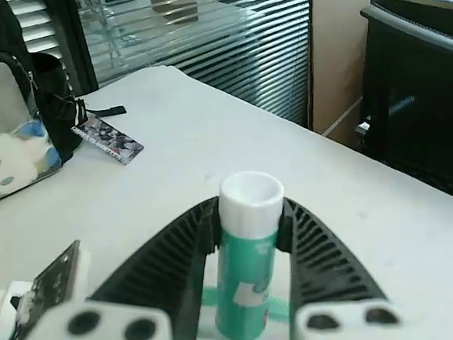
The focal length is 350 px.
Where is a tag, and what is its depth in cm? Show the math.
Location: (110, 140)
Edges: (83, 123), (135, 156)
Apparent span = sqrt((135 - 83)^2 + (156 - 123)^2) = 62 px
True span ≈ 9.7 cm
Depth = focal length * true span / apparent span = 350 * 9.7 / 62 = 54.8 cm
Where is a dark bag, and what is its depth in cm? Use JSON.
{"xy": [32, 113], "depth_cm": 46.5}
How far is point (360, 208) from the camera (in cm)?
49.1
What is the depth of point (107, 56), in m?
0.79
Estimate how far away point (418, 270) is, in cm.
42.3
